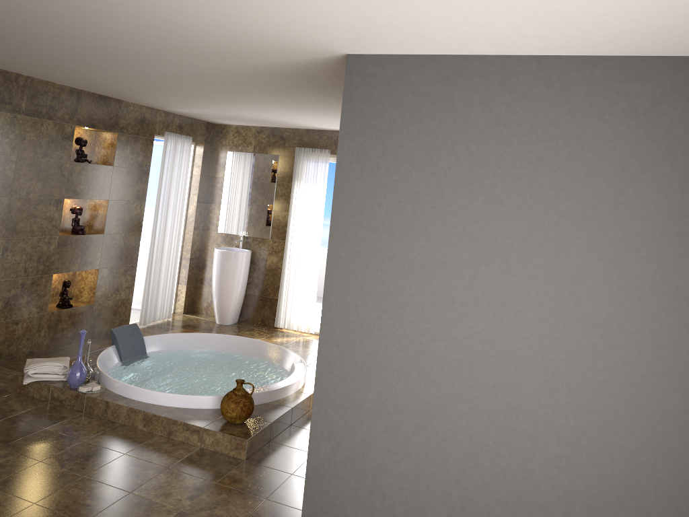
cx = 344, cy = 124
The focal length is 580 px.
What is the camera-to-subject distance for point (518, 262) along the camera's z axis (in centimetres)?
272

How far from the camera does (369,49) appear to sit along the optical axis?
9.94ft

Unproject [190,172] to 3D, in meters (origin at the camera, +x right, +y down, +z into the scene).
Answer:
(-2.04, 0.63, 7.68)

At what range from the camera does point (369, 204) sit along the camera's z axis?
3.01 metres

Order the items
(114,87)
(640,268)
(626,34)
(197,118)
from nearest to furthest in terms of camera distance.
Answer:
(626,34)
(640,268)
(114,87)
(197,118)

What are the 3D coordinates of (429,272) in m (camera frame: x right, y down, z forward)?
(0.42, 0.73, 2.85)

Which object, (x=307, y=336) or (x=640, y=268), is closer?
(x=640, y=268)

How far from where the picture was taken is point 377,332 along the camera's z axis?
9.52 feet

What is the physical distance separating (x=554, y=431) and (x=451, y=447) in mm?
472

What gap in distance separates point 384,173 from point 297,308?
15.1ft

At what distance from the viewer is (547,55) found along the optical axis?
2802 mm

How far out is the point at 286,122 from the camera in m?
6.94

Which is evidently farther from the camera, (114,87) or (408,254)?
(114,87)

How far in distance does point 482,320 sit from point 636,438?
0.76 meters

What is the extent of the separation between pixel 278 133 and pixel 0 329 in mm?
3694

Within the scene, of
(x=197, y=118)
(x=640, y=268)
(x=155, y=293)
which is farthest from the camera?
(x=197, y=118)

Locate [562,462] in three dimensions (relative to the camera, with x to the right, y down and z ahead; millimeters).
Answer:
(950, 1475, 2539)

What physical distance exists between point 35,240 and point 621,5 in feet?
17.1

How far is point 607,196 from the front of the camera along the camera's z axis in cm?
262

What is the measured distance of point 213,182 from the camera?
25.6 feet

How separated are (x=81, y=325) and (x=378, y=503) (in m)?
4.19

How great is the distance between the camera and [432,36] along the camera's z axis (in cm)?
267

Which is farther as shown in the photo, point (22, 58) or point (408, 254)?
point (22, 58)
